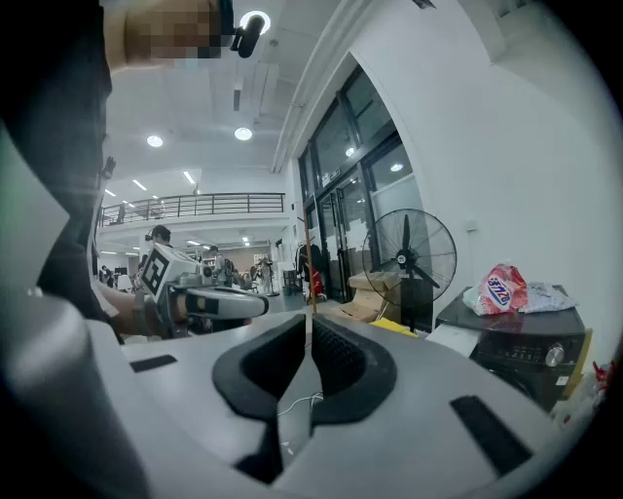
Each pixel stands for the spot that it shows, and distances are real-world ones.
Euclidean the spot at pixel x=286, y=170–the spot at pixel x=241, y=131 ... 2.1 metres
depth at the spot at pixel x=238, y=166 ... 4.9 metres
measured depth of the spot at pixel x=291, y=276 ... 4.6 metres
the spot at pixel x=241, y=131 or the spot at pixel x=286, y=170 nearer camera ... The spot at pixel x=241, y=131
the spot at pixel x=321, y=165 depth (from camera) ... 3.6 metres
range to the spot at pixel x=270, y=257 ... 5.4 metres
depth to the spot at pixel x=188, y=172 ... 4.0 metres
